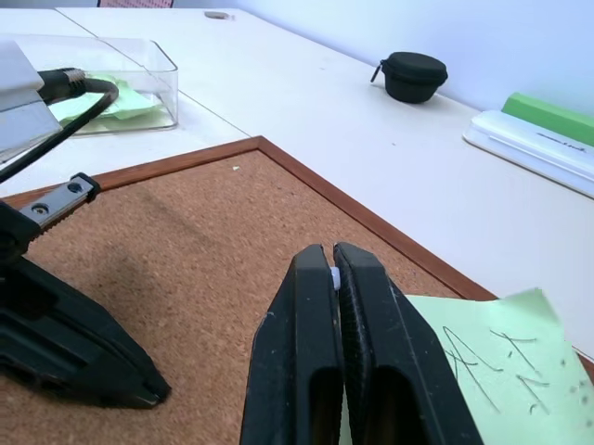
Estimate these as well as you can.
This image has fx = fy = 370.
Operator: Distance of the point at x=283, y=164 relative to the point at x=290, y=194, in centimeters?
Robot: 4.2
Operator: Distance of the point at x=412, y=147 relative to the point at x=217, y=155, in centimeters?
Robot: 21.9
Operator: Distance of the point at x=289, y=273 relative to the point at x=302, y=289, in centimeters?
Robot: 0.9
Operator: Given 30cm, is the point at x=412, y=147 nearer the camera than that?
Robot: nope
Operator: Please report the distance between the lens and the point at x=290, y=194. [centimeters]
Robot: 27.8
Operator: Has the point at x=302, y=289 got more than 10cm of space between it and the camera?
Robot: nope
